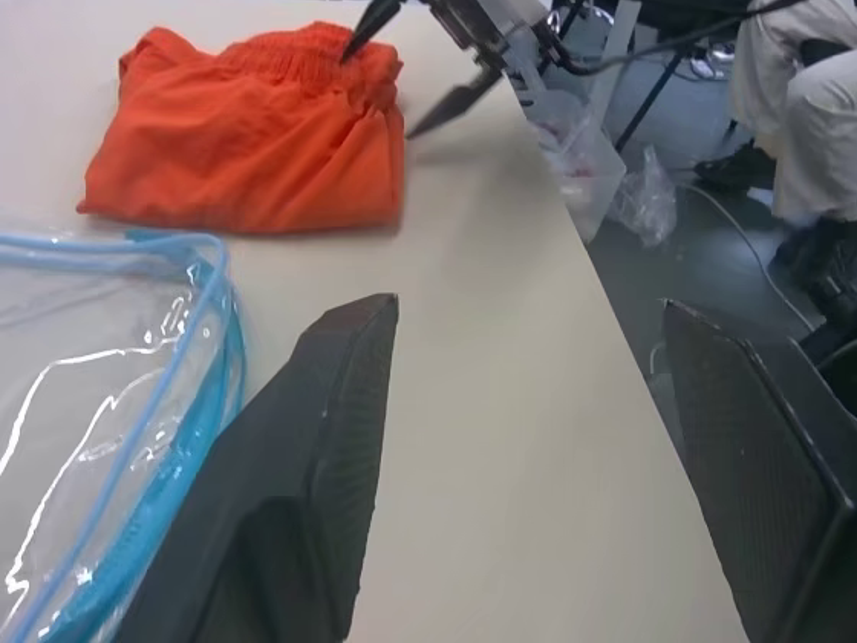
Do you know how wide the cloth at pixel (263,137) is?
16.9 cm.
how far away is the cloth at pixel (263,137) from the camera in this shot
34.7 cm.
